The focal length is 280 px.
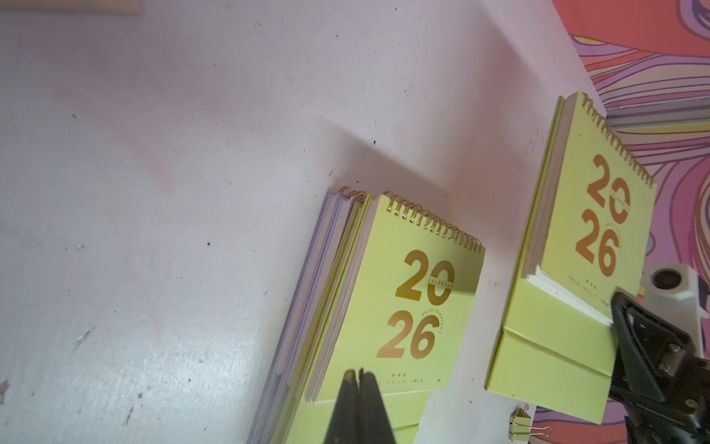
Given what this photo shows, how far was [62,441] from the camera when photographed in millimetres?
147

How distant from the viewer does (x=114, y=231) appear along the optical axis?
0.15 metres

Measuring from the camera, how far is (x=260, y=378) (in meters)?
0.21

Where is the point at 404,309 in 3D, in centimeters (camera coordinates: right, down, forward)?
(3.7, 6.3, 21.4)

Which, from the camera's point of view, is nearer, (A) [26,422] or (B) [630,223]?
(A) [26,422]

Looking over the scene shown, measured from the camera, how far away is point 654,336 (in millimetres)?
243

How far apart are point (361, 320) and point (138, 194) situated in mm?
148

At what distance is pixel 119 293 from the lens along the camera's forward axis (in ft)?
0.50

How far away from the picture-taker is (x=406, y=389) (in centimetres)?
23.6

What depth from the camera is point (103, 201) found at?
0.14 meters

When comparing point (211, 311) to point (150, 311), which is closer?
point (150, 311)

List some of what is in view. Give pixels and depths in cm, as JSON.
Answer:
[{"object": "gold digits", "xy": [427, 344], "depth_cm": 23.9}]

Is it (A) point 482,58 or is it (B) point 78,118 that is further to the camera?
(A) point 482,58

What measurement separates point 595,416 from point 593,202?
0.19 metres

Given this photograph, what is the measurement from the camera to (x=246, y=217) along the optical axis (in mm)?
189

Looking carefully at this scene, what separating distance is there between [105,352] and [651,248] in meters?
0.85

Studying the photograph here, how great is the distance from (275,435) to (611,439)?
70.9cm

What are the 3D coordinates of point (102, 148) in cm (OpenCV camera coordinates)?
(-12.7, -3.5, 14.2)
